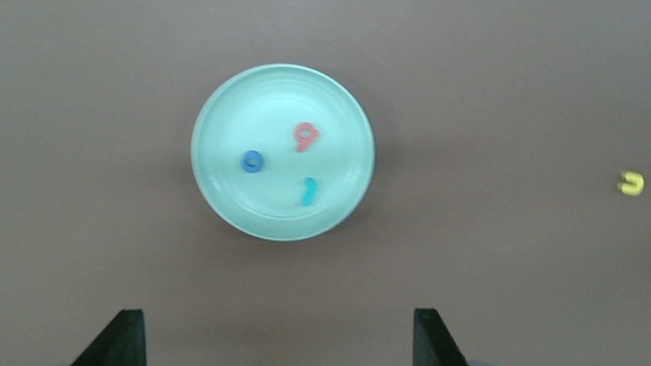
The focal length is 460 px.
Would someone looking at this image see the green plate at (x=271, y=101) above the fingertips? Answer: yes
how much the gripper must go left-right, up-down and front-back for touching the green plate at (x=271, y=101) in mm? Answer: left: 33; up: 81; forward: 352
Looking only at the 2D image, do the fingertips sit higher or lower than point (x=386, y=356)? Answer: higher
